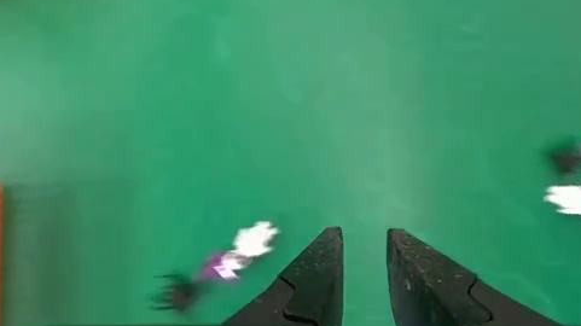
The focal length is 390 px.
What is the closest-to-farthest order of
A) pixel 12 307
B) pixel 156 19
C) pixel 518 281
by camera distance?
pixel 518 281 → pixel 12 307 → pixel 156 19

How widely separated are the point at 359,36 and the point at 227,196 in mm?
147

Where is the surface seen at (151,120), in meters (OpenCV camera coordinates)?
(-0.095, -0.029, 0.281)

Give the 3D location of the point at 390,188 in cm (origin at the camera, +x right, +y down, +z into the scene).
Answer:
(6.8, 1.8, 26.0)

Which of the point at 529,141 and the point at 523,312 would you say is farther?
the point at 529,141

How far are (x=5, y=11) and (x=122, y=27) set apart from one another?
0.280ft

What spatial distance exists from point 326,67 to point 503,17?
139mm

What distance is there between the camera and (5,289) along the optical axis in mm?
264

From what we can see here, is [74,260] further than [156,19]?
No

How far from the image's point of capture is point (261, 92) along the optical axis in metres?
0.280

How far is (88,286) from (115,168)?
78mm

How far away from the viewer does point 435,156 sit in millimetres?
262

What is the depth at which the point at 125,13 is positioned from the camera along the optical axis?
29.9 centimetres

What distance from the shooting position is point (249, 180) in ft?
0.878

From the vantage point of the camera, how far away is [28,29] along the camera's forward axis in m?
0.302

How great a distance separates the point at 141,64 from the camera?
0.290 m

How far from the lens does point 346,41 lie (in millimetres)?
284

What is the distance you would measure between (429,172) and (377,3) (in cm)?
13.2

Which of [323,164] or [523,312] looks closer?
[523,312]

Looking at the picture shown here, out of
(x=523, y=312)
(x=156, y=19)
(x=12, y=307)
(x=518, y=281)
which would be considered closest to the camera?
(x=523, y=312)

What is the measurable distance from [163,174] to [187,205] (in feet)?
0.090

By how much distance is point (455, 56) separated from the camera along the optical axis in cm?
27.6

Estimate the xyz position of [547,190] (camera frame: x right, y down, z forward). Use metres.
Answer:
(0.178, 0.019, 0.252)
